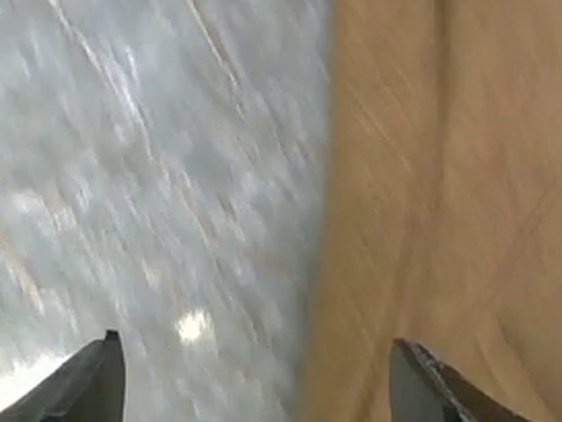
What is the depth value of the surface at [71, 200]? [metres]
0.258 m
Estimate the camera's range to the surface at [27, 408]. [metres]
0.107 m
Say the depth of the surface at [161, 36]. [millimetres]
258 mm
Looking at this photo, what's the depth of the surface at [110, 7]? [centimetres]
25.4 cm
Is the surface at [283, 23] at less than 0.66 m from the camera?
yep
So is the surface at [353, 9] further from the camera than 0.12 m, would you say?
yep
